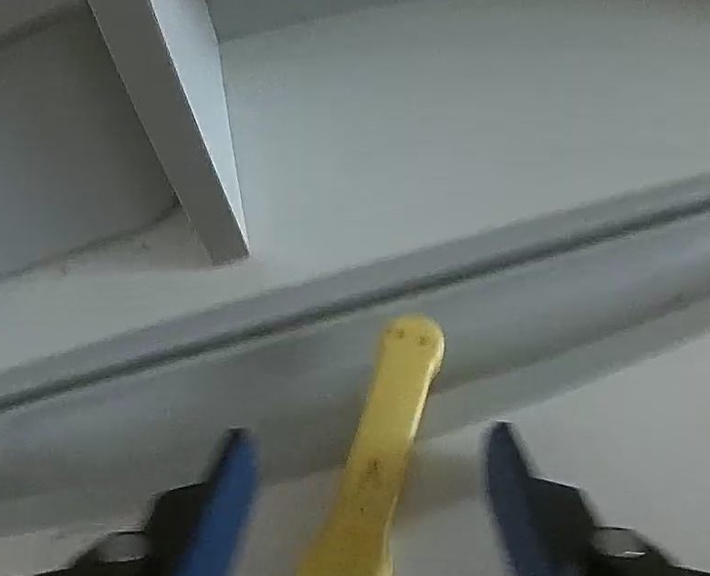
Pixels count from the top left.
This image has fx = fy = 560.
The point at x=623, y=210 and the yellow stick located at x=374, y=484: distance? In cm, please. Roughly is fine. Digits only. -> 13
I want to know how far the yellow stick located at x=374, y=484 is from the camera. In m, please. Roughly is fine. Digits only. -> 0.13
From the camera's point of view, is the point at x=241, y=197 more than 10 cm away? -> yep
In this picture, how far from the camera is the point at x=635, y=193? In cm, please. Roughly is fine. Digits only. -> 18
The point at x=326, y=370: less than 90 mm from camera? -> nope
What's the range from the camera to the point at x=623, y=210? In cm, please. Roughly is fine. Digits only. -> 18
